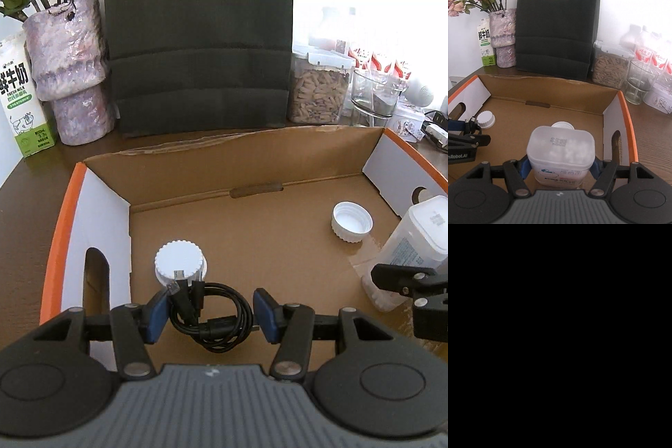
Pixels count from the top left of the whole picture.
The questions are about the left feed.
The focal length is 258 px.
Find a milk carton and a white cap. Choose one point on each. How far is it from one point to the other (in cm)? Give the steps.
Milk carton: at (21, 99), depth ≈ 30.0 cm
White cap: at (179, 262), depth ≈ 19.1 cm
Offset in the image plane ≈ 38.4 cm
Depth offset = 30.0 − 19.1 = 10.9 cm
Distance = √(offset in the image plane² + depth offset²) = √(38.4² + 10.9²) = 39.9 cm
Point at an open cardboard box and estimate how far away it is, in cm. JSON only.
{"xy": [250, 161], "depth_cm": 24.0}
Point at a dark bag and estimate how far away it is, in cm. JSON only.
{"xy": [198, 66], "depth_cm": 30.4}
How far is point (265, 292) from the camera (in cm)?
13.2
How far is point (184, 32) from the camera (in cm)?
26.8
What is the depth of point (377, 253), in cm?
20.7
